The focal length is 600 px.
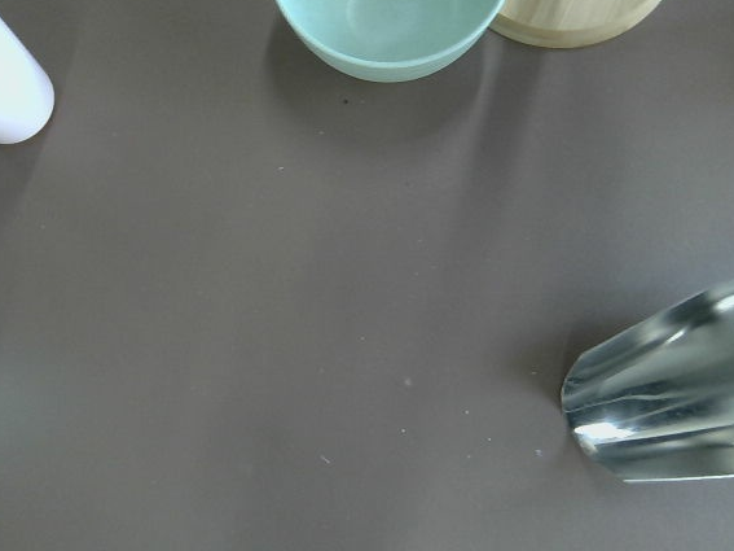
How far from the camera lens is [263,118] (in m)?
0.38

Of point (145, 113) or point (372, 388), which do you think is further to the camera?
point (145, 113)

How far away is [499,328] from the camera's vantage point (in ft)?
1.13

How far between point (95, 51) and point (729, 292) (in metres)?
0.40

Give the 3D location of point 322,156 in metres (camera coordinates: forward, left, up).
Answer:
(0.368, 0.027, 0.073)

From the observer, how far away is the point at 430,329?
13.68 inches

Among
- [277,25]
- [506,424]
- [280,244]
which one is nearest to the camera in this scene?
[506,424]

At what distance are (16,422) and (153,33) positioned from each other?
0.26m

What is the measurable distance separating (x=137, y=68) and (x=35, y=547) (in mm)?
297

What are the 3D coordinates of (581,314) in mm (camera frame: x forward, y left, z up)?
(345, -123, -22)

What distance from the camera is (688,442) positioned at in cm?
31.4

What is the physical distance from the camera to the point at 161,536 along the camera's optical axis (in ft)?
1.10

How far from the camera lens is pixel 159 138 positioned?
0.38 meters

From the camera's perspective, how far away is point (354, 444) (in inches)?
13.35

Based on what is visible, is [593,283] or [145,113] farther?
[145,113]

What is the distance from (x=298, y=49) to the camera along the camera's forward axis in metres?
0.38

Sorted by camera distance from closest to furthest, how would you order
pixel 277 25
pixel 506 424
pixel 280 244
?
1. pixel 506 424
2. pixel 280 244
3. pixel 277 25

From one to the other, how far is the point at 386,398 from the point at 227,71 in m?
0.23

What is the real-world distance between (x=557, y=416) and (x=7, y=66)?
0.36 meters

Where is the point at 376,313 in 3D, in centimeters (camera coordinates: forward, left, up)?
(35.1, -0.5, -2.2)

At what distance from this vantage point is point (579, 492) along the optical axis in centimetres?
32.9

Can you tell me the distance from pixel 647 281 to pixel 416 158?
152 mm
